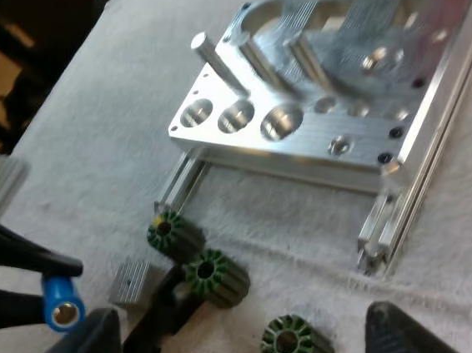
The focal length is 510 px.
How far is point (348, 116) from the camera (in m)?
0.39
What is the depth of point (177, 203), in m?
0.50
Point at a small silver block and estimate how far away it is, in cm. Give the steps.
Position in the image: (132, 281)
Edges: (125, 309), (146, 262)
Size in the image = √((146 - 125)² + (309 - 262)²) = 51 px
True size ≈ 4.7 cm
Distance from the camera = focal length × true size / size in the image = 510 × 4.7 / 51 = 47.0 cm
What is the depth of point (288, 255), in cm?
42.3
